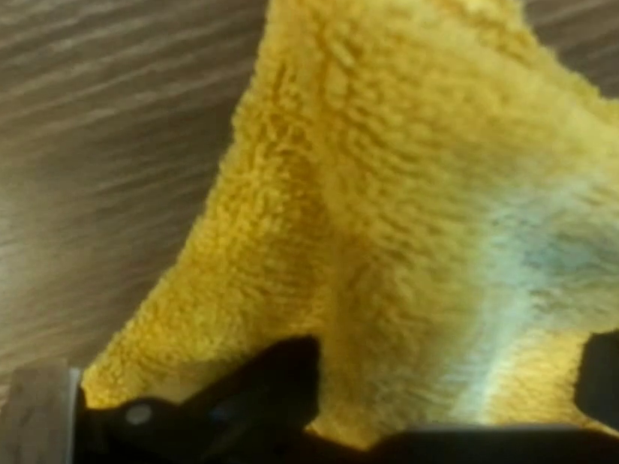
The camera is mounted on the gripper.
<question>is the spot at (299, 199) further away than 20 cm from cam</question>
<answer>No</answer>
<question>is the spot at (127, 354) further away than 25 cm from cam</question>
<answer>No</answer>
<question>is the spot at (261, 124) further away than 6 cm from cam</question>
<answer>Yes</answer>
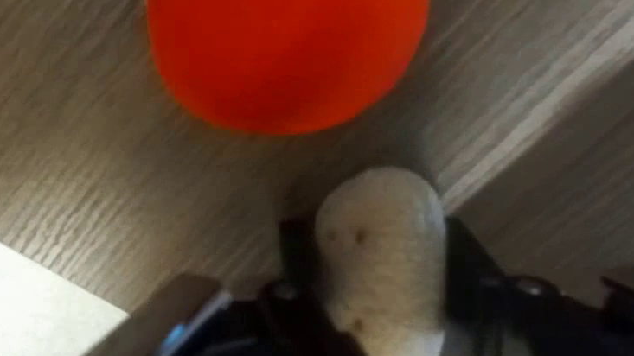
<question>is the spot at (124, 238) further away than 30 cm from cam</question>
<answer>No</answer>
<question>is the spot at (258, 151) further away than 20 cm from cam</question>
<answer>No</answer>
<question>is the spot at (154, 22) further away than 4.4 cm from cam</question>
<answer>Yes</answer>
